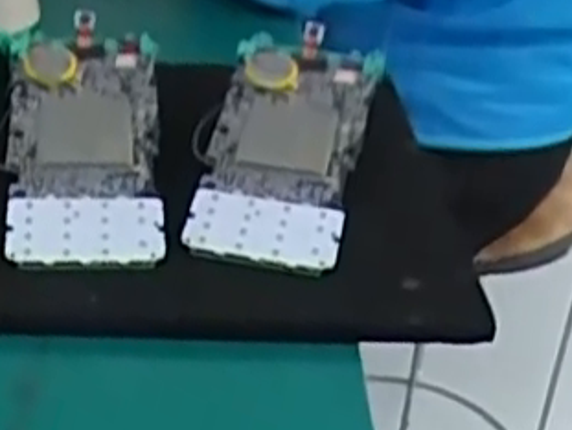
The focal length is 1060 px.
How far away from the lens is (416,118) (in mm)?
995

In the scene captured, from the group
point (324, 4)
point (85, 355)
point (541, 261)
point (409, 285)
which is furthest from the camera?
point (541, 261)

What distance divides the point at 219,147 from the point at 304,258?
7.0 centimetres

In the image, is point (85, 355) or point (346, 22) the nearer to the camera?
point (85, 355)

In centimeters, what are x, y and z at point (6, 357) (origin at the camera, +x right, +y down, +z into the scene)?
(-10.5, 5.4, 39.1)

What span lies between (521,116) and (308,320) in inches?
25.13

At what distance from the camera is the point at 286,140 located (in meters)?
0.493

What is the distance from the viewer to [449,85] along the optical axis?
0.986 m

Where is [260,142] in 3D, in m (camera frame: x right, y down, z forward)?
(-0.012, -0.033, 0.486)

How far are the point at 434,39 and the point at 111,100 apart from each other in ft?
1.733

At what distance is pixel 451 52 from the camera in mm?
975

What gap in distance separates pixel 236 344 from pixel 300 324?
0.027m

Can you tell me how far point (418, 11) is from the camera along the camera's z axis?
932mm

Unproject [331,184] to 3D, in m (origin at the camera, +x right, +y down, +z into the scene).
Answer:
(0.020, -0.013, 0.471)

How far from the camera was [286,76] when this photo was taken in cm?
51.1

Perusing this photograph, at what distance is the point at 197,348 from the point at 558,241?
0.829m

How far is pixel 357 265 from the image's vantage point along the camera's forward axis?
0.448 meters

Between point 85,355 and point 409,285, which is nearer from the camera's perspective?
point 85,355

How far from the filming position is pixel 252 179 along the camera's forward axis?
0.473 metres

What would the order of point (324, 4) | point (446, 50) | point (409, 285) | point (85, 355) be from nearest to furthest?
1. point (85, 355)
2. point (409, 285)
3. point (324, 4)
4. point (446, 50)

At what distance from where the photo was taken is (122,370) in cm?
40.2

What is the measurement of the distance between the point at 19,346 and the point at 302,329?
110mm

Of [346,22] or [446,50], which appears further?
[446,50]
